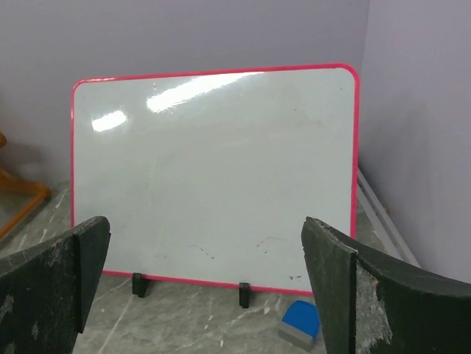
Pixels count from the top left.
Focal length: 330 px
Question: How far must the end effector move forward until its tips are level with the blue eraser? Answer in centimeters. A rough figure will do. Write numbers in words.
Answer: Five centimetres.

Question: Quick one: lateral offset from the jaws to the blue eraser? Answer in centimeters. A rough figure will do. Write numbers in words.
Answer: Eleven centimetres right.

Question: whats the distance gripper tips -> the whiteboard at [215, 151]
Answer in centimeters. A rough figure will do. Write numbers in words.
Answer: Thirty-two centimetres.

